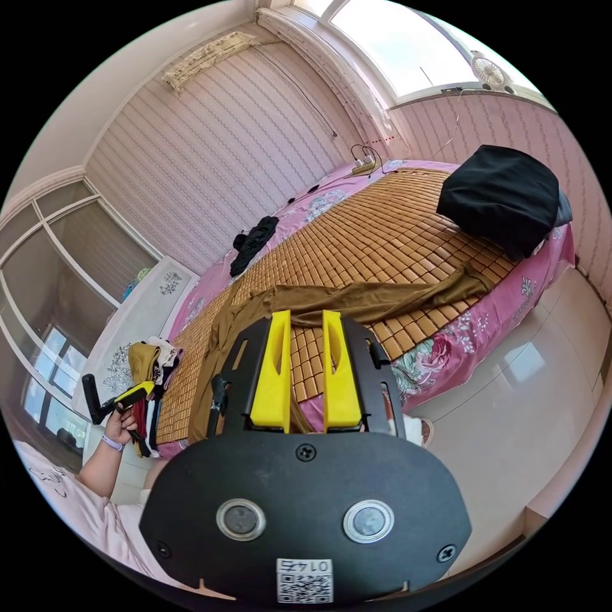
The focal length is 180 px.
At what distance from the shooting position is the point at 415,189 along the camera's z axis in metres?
0.493

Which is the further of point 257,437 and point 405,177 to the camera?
point 405,177

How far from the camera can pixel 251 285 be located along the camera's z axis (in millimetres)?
782

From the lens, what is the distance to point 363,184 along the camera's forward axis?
0.809 metres

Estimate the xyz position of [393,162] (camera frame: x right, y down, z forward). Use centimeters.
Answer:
(52.1, -89.4, 78.0)

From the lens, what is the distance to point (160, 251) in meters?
1.627

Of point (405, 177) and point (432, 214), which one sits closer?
point (432, 214)

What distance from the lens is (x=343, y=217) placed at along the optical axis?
0.667 metres

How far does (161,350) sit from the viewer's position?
73.1 cm

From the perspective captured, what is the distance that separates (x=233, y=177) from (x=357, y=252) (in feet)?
5.576

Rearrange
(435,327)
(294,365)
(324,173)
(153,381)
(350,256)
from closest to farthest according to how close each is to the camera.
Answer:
(435,327) → (294,365) → (350,256) → (153,381) → (324,173)

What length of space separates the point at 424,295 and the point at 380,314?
8.9 cm

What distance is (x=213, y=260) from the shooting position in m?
1.876

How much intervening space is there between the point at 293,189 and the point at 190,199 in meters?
1.077

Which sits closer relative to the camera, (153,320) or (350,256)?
(350,256)

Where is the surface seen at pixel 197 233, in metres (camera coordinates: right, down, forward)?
(-1.207, -0.856, 1.639)

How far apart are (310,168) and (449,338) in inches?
75.79

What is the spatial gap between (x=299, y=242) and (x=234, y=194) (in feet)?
4.395

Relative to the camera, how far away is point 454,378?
237 millimetres

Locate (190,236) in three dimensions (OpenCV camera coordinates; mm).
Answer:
(-1298, -823, 1638)

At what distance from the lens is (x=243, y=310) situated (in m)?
0.672

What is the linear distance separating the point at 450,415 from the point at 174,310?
2.007 m

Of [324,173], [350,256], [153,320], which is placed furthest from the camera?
[324,173]
